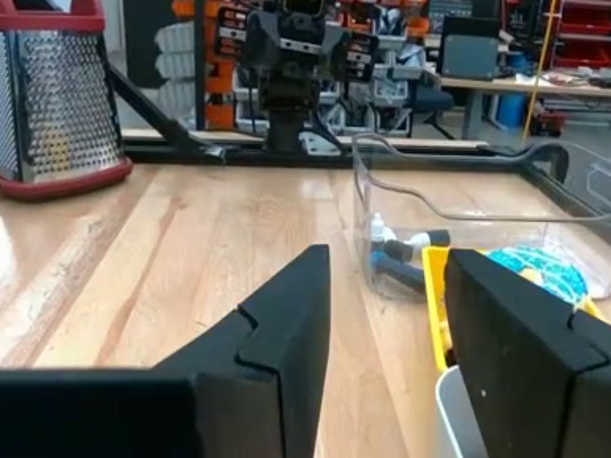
Tell me the sideways offset of the yellow basket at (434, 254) relative to the end effector. Answer in a sentence.

In the left-right direction, the yellow basket is displaced from the claw by 2.6 in to the right.

How far ahead of the fingertips, along the approach axis, is the yellow basket? Answer in a sentence.

The approach depth from the fingertips to the yellow basket is about 10.3 in.

